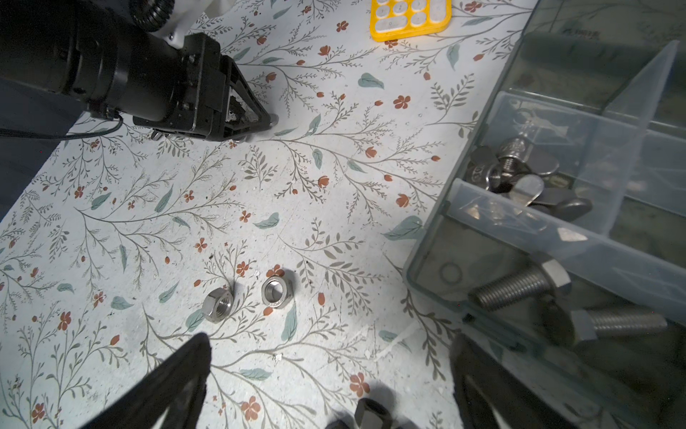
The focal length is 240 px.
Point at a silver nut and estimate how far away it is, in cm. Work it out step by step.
Location: (218, 304)
Opposite edges: (204, 301), (231, 309)
Size in pixels = sqrt((231 - 204)**2 + (309 - 301)**2) = 28 px
Actual size ~ 2.5 cm
Depth = focal length * actual size / size in pixels = 240 * 2.5 / 28 = 21.4 cm
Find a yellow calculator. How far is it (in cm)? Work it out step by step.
Location: (401, 18)
Opposite edges: (370, 20), (449, 20)
Size in pixels = 449 - 370 = 79 px
Actual size ~ 8.5 cm
Depth = focal length * actual size / size in pixels = 240 * 8.5 / 79 = 25.8 cm
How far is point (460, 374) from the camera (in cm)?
9.0
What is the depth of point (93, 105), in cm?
15.6
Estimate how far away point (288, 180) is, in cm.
25.0
